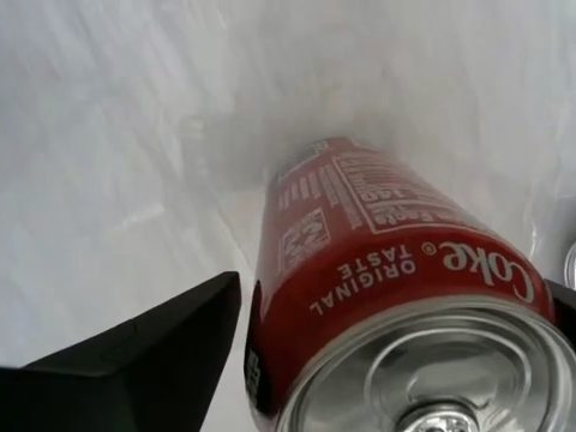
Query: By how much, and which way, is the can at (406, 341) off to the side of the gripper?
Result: 2 millimetres to the right
